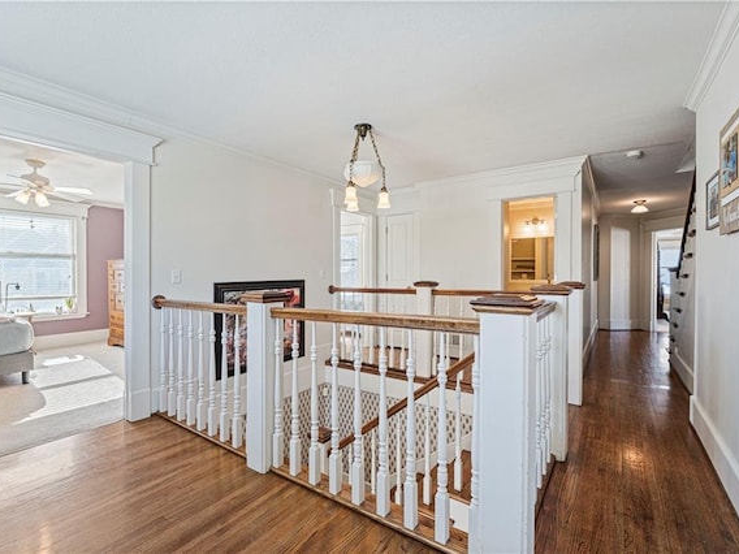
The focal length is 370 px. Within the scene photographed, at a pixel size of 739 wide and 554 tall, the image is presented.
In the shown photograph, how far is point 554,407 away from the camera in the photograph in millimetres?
2095

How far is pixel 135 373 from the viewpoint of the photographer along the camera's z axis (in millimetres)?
2754

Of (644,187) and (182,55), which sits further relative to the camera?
(644,187)

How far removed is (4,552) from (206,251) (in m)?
2.30

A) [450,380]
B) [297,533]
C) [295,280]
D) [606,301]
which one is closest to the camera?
[297,533]

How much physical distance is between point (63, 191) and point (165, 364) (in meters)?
3.57

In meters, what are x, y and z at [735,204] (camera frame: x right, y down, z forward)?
(1.72, -0.34, 1.77)

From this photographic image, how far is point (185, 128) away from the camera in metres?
3.04

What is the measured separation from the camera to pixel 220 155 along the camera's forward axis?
11.2 ft

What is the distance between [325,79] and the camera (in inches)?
90.2

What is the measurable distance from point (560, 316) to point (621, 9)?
4.87 ft

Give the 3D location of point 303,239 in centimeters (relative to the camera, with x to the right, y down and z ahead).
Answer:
(-79, -44, 434)

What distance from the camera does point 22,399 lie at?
327 centimetres

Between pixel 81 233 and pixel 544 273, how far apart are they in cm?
781

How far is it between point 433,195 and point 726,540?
4116mm

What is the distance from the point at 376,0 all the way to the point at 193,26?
36.0 inches

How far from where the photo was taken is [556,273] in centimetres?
405

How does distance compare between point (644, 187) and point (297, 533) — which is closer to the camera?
point (297, 533)

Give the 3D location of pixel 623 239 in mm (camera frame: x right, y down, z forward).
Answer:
(5187, -758, 7612)

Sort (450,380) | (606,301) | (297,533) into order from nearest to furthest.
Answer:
1. (297,533)
2. (450,380)
3. (606,301)

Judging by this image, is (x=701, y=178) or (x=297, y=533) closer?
(x=297, y=533)

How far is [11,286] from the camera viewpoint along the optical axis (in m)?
5.36

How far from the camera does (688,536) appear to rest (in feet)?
5.05
